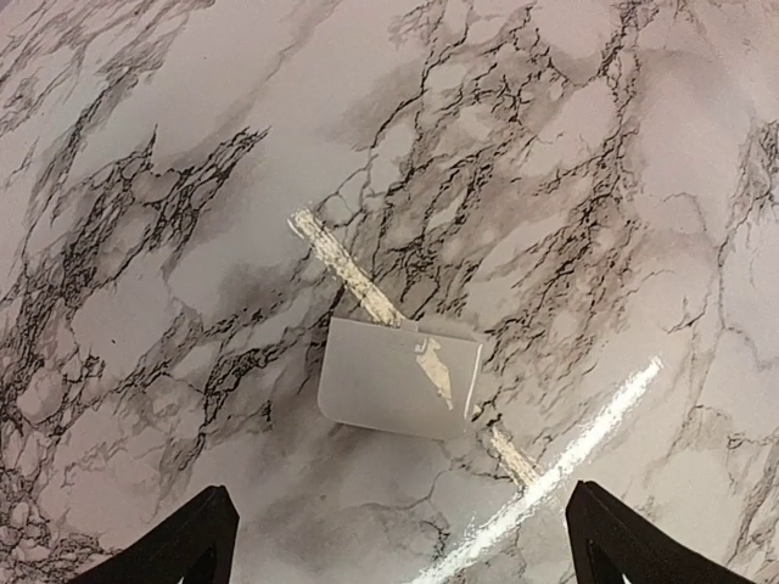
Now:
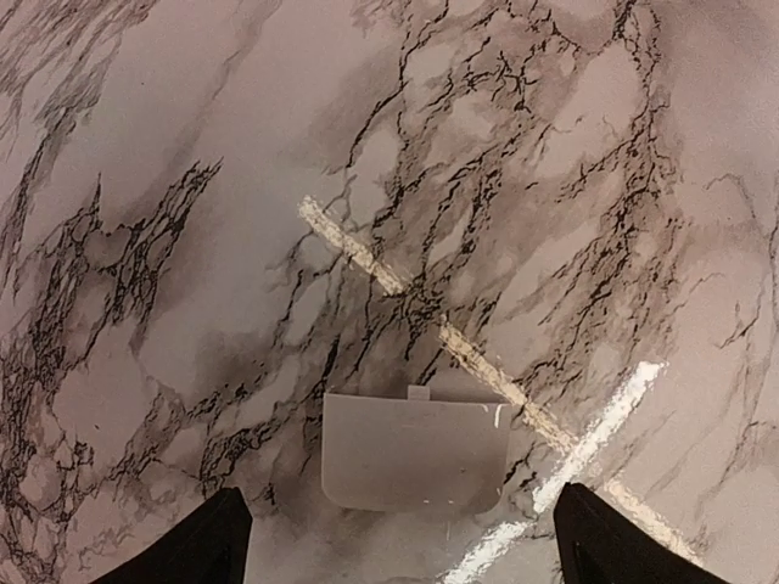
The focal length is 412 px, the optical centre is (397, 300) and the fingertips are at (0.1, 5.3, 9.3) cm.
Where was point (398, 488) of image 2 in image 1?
[384, 408]
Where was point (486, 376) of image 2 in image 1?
[465, 323]
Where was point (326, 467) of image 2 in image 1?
[324, 383]
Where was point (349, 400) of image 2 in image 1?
[352, 325]
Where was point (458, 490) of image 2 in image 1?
[433, 416]
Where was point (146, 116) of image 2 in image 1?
[206, 84]
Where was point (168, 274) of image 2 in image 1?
[208, 213]
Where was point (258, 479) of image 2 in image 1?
[259, 396]
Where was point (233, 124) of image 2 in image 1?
[281, 102]
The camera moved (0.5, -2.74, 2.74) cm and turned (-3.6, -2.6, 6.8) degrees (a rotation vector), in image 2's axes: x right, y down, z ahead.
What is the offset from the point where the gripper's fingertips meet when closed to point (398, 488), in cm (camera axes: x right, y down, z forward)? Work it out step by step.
Match in image 1: (384, 408)
Lens distortion: too large to triangulate
Depth by eye: about 11.3 cm
Right of the camera: about 0.0 cm
Down from the camera: about 5.5 cm
Offset = (right, down, depth) - fingertips = (0.0, 5.5, 11.3) - (0.1, 5.3, 9.3) = (-0.1, 0.2, 2.0) cm
Is that point where the fingertips would close? no
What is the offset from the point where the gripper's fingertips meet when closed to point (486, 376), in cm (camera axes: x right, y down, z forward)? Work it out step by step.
Match in image 1: (465, 323)
Lens distortion: small
Corrected for the turn = (465, 323) rotated by (3.6, 2.6, -6.8) degrees = (485, 288)
Parallax in y = 288 - 376 = -88 px
Pixels from centre = 288 - 300 = -12 px
Depth = (focal length * move down - pixels from centre * move ahead) / parallax = (412 * (-2.74) - (-12) * 2.74) / (-88) = (-1128.88 - (-32.88)) / (-88) = -1096 / (-88) = 12.5 cm
Right of the camera = (x - centre x) * depth / focal length = (486 - 397) * 12.5 / 412 = 2.7 cm
Down from the camera = (y - centre y) * depth / focal length = (376 - 300) * 12.5 / 412 = 2.3 cm
Offset = (right, down, depth) - fingertips = (2.7, 2.3, 12.5) - (0.1, 5.3, 9.3) = (2.6, -3.0, 3.2) cm
Is that point where the fingertips would close? no
